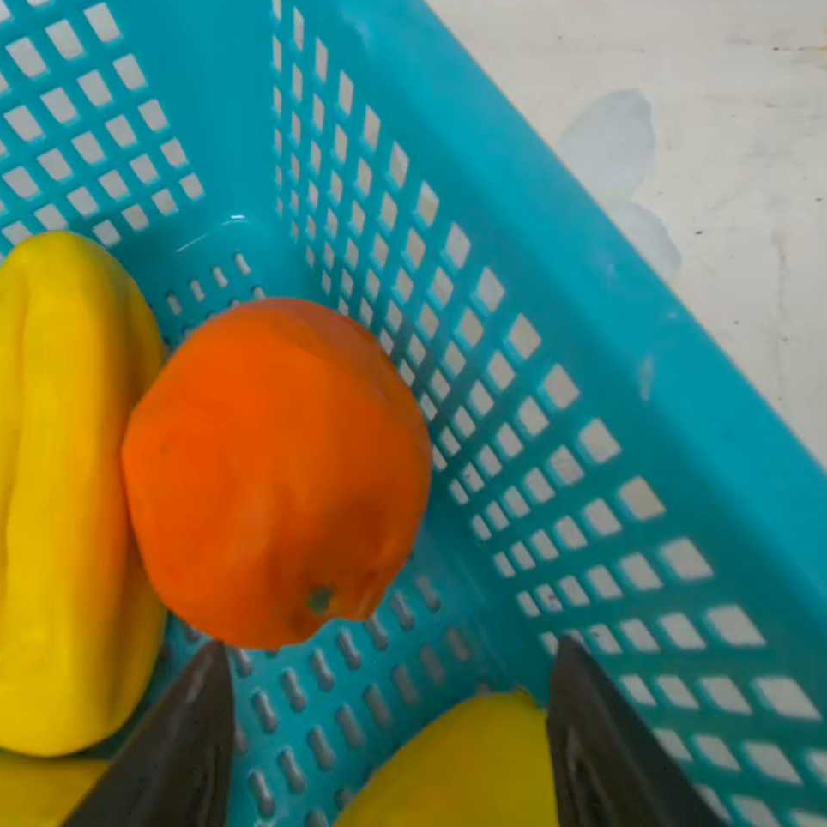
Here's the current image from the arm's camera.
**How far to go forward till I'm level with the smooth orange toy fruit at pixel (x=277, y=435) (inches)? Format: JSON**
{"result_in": 1.2}

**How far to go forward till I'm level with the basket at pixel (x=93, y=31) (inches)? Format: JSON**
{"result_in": 4.3}

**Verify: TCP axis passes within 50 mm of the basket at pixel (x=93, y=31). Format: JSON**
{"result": false}

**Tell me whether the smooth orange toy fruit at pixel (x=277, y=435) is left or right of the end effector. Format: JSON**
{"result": "left"}

